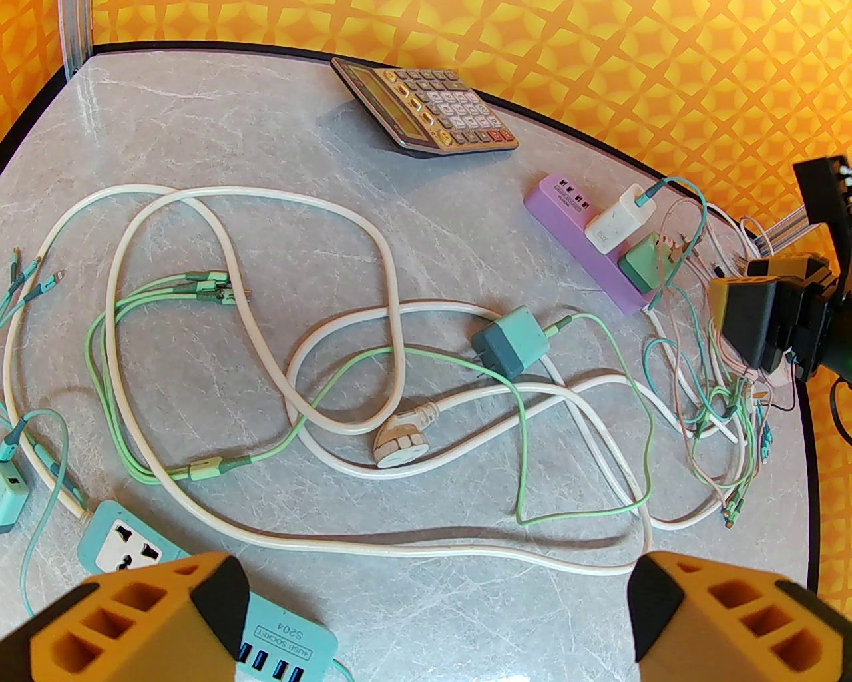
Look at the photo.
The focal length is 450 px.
Laying a cloth over one half of the frame, right or left, which half leaves the blue socket strip covered?
A) right B) left
B)
Suppose the lens is sharp at the distance of the loose blue plug. Is the blue socket strip blurry from being behind the focus or in front of the focus?
A) in front of the focus B) behind the focus
A)
Suppose the blue socket strip is to be moved into the loose blue plug's column of the photo. Is the needed shift toward the left?
A) no B) yes
A)
A curtain is raised over the photo from its bottom edge. Which of the loose blue plug or the blue socket strip gets covered first?
A) the blue socket strip B) the loose blue plug
A)
